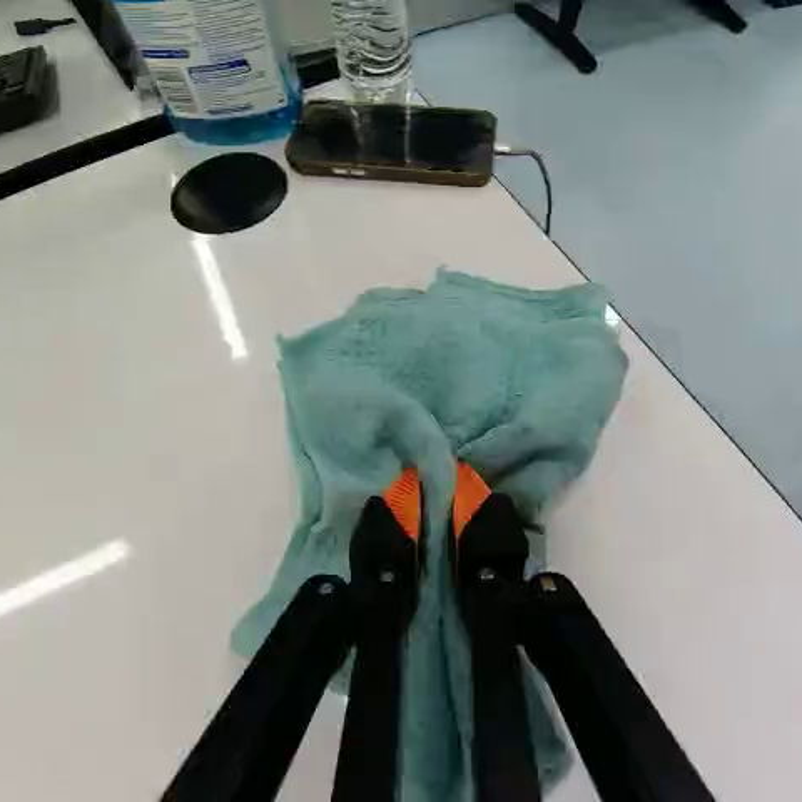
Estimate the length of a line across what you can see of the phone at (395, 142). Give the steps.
Actual span ≈ 16.1 cm
Edges: (292, 136), (494, 149)
Span in the image = √((494 − 292)² + (149 − 136)²) = 202 px
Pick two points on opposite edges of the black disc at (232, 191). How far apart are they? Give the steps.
Actual span ≈ 9.0 cm
Edges: (172, 212), (285, 174)
Span in the image = √((285 − 172)² + (212 − 174)²) = 119 px
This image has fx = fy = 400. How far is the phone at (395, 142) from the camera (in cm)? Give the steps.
Distance from the camera = focal length × actual span ÷ span in the image = 400 × 16.1 ÷ 202 = 31.9 cm
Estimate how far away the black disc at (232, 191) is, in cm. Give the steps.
Distance from the camera = focal length × actual span ÷ span in the image = 400 × 9.0 ÷ 119 = 30.3 cm
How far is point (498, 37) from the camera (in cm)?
182.3
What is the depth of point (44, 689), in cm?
17.8
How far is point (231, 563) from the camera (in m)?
0.202
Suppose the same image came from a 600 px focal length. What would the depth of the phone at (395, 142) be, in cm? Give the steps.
Distance from the camera = focal length × actual span ÷ span in the image = 600 × 16.1 ÷ 202 = 47.8 cm
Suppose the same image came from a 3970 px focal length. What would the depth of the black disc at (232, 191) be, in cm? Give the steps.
Distance from the camera = focal length × actual span ÷ span in the image = 3970 × 9.0 ÷ 119 = 300.3 cm
